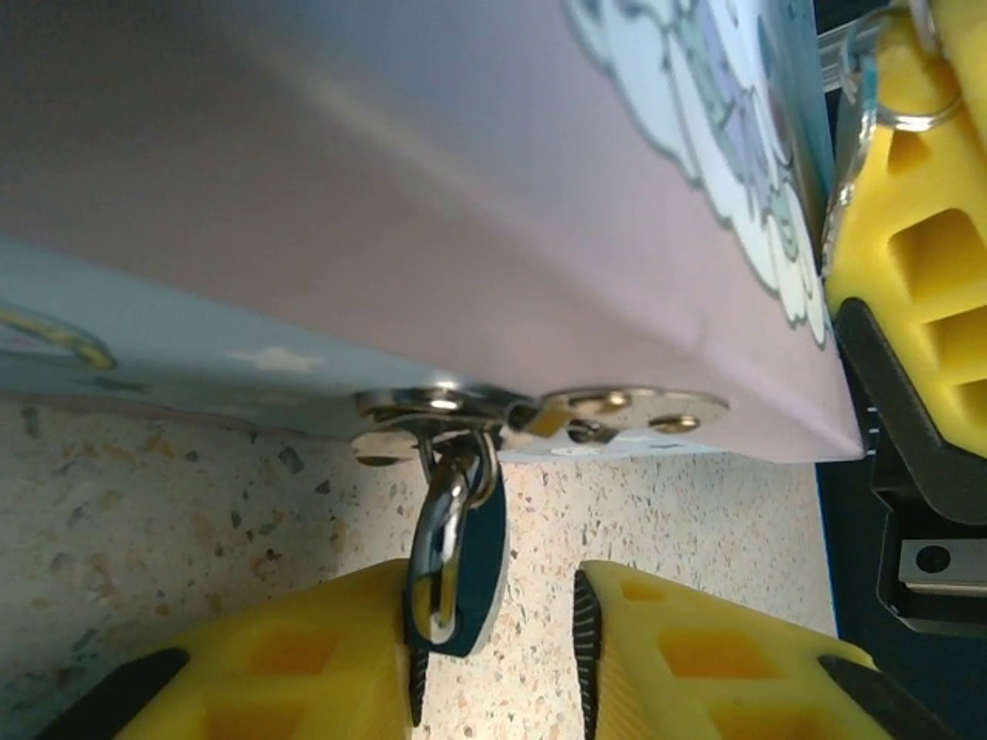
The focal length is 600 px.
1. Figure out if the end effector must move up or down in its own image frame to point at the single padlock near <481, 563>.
Up.
